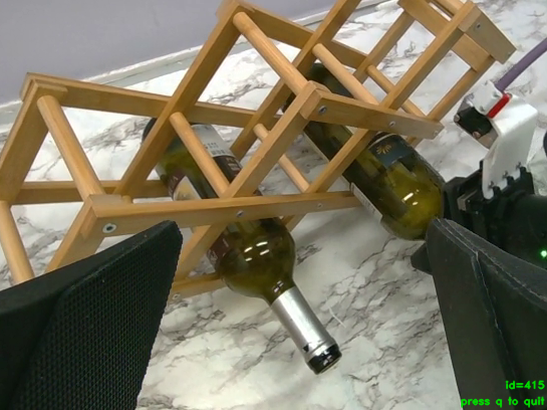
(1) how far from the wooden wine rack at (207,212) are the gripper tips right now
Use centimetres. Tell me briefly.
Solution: Roughly 17.0 cm.
